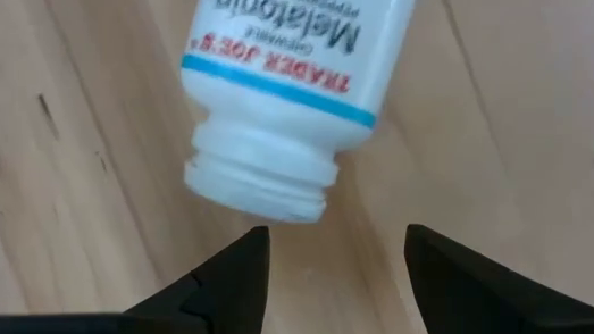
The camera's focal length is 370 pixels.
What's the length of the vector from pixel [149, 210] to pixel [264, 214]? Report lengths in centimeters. About 6.2 centimeters, straight-line.
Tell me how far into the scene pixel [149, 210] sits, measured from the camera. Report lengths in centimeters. Pixel [149, 210] sits about 12.9 centimeters away.
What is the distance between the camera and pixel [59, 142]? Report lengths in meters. I'd say 0.133 meters.
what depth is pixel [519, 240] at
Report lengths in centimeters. Estimated at 11.1 centimeters.
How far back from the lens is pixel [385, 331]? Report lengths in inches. Looks like 4.7 inches.
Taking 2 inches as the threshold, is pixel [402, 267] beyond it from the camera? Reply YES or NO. YES.
